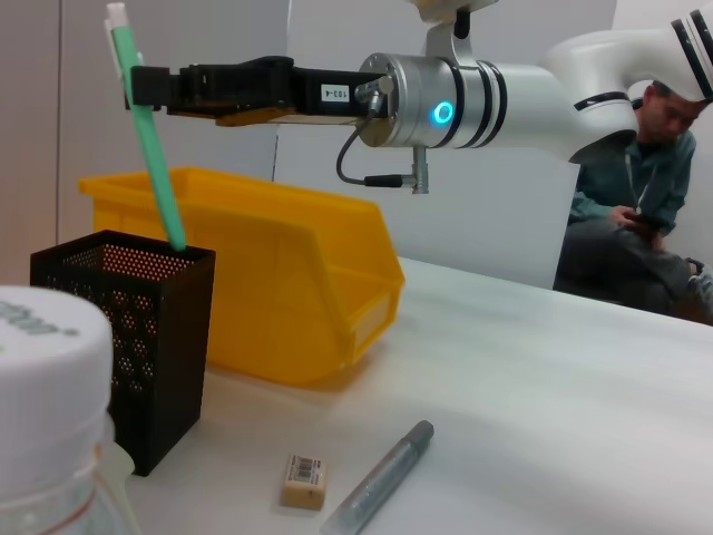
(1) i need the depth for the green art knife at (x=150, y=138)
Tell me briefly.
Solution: About 36.8cm from the camera.
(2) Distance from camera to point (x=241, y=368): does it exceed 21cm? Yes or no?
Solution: yes
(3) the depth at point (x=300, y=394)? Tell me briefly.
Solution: Around 48.1cm.
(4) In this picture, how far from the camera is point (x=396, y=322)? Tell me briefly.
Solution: It's roughly 65.4cm from the lens.
